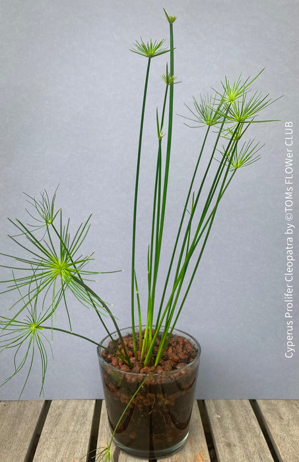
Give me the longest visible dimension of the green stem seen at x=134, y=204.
Around 35.0 cm
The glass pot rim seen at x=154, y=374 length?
Around 13.1 cm
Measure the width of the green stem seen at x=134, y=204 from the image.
Around 0.3 cm
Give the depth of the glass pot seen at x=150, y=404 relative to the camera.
Around 80.6 cm
